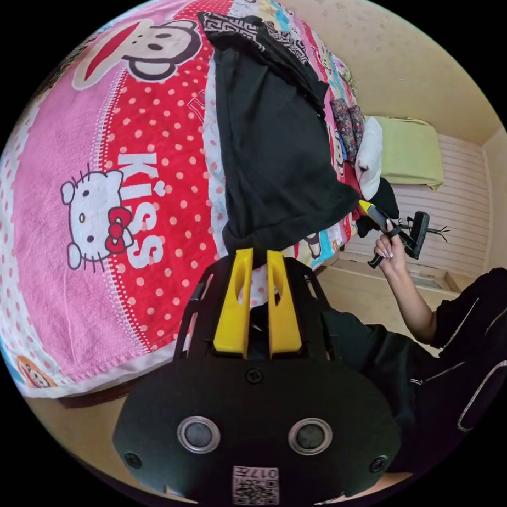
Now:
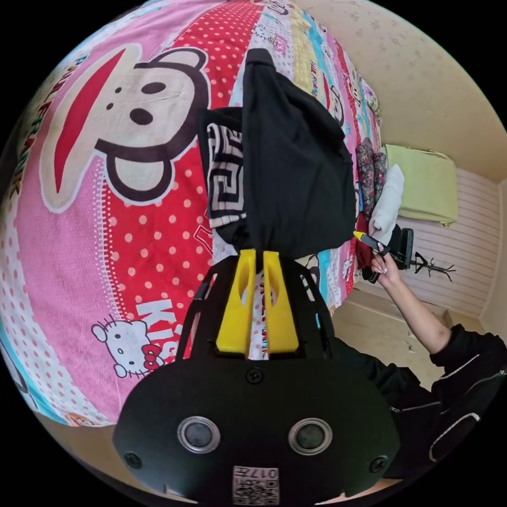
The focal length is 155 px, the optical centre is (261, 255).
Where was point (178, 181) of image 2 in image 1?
[178, 75]
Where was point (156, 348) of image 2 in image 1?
[125, 215]
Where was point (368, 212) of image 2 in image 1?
[352, 159]
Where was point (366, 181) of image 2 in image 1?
[345, 130]
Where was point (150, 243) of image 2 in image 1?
[149, 106]
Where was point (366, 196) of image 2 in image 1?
[347, 144]
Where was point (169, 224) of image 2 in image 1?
[167, 96]
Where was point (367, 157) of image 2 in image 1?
[342, 109]
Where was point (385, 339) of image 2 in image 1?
[390, 302]
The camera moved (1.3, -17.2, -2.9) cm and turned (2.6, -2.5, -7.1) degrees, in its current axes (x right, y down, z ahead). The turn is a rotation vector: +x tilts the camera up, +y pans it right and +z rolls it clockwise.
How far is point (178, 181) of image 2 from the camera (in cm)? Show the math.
Match in image 1: (178, 75)
Lens distortion: too large to triangulate
Depth by eye ≈ 14.1 cm
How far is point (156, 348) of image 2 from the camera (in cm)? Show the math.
Match in image 1: (125, 215)
Lens distortion: too large to triangulate
Depth by eye ≈ 15.3 cm
